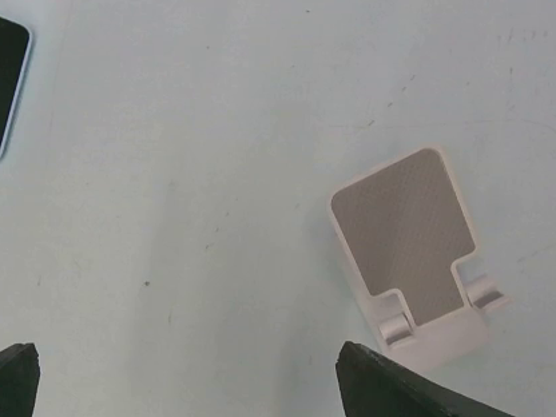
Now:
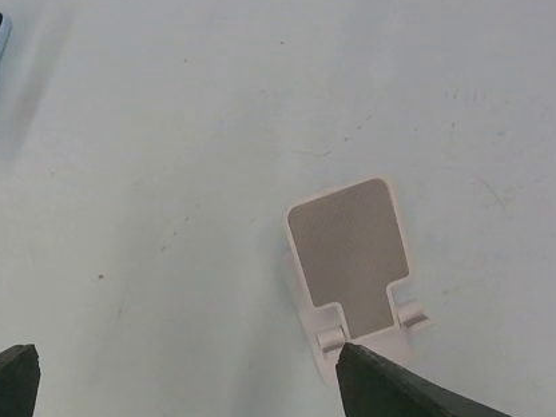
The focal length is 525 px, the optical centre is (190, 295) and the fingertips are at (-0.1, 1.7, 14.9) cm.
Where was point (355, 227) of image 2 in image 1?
[408, 206]
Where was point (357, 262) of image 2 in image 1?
[414, 243]
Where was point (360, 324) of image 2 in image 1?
[424, 309]
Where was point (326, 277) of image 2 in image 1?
[381, 263]
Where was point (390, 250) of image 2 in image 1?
[451, 225]
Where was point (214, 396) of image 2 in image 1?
[276, 396]
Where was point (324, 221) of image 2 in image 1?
[371, 203]
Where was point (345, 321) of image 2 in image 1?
[407, 307]
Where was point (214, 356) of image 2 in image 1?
[272, 354]
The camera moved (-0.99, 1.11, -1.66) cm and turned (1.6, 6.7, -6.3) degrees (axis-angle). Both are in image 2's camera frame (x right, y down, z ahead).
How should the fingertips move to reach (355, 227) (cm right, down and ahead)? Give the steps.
In image 1: (408, 206)
Lens distortion: small
Corrected for the turn = (408, 206) rotated by (-1.6, -6.7, 6.3) degrees = (346, 244)
Shift in y = 244 - 227 = 17 px
Pixels from centre = 244 - 295 = -51 px
Depth = (focal length · move down - pixels from centre · move ahead) / shift = (525 · 1.11 - (-51) · (-1.66)) / 17 = (582.75 - 84.66) / 17 = 498.09 / 17 = 29.3 cm
Right of the camera = (x - centre x) · depth / focal length = (355 - 190) · 29.3 / 525 = 9.2 cm
Down from the camera = (y - centre y) · depth / focal length = (227 - 295) · 29.3 / 525 = -3.8 cm
From the fingertips = (right, down, depth) - fingertips = (9.2, -3.8, 29.3) - (-0.1, 1.7, 14.9) = (9.3, -5.5, 14.4) cm
Is that point where the fingertips would close? no
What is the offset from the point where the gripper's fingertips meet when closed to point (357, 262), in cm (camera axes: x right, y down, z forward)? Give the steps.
In image 1: (414, 243)
Lens distortion: small
Corrected for the turn = (414, 243) rotated by (-1.6, -6.7, 6.3) degrees = (348, 280)
Shift in y = 280 - 262 = 18 px
Pixels from centre = 280 - 295 = -15 px
Depth = (focal length · move down - pixels from centre · move ahead) / shift = (525 · 1.11 - (-15) · (-1.66)) / 18 = (582.75 - 24.9) / 18 = 557.85 / 18 = 31.0 cm
Right of the camera = (x - centre x) · depth / focal length = (357 - 190) · 31.0 / 525 = 9.9 cm
Down from the camera = (y - centre y) · depth / focal length = (262 - 295) · 31.0 / 525 = -1.9 cm
From the fingertips = (right, down, depth) - fingertips = (9.9, -1.9, 31.0) - (-0.1, 1.7, 14.9) = (10.0, -3.6, 16.1) cm
Is that point where the fingertips would close? no
